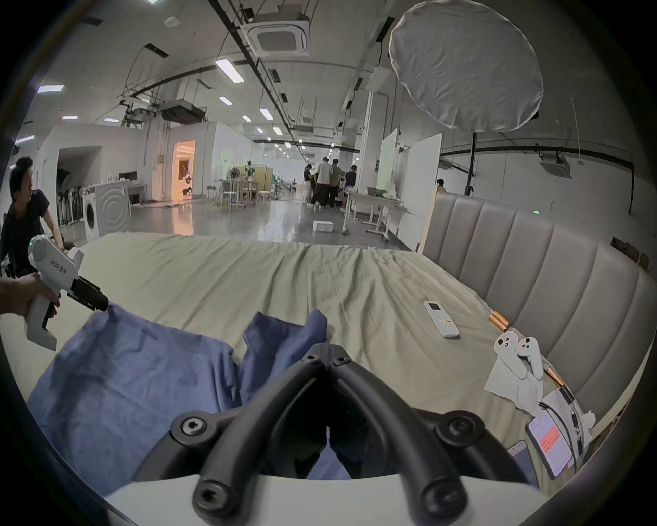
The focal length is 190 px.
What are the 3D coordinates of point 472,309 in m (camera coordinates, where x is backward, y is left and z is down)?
(-0.489, -0.451, 0.145)

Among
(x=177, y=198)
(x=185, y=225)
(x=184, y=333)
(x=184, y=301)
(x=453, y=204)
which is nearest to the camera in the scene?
(x=184, y=333)

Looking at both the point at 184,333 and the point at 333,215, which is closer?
the point at 184,333

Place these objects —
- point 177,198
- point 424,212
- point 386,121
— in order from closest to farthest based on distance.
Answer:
point 424,212 → point 386,121 → point 177,198

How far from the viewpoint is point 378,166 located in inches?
207.79

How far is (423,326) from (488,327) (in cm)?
23.0

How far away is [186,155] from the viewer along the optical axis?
514.9 cm

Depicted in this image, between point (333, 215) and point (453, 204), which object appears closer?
point (453, 204)

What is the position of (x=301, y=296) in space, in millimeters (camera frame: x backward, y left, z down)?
(-476, 68, 83)

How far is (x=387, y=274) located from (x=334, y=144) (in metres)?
7.542

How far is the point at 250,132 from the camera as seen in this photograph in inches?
242.39

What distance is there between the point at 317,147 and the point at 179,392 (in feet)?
25.442

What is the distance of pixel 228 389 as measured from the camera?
0.698 ft

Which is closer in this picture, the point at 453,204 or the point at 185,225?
the point at 453,204

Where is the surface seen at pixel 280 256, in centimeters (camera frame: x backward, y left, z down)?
(-70.3, 17.7, -2.4)

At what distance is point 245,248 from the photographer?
2.419ft

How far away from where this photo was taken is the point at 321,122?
637.5cm

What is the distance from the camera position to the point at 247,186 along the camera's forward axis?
5.477m

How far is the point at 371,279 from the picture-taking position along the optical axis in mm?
620

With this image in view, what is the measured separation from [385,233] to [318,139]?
218.40 inches

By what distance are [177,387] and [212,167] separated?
7.358 m

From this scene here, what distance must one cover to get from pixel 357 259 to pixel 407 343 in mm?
460

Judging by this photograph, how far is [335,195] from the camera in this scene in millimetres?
6366
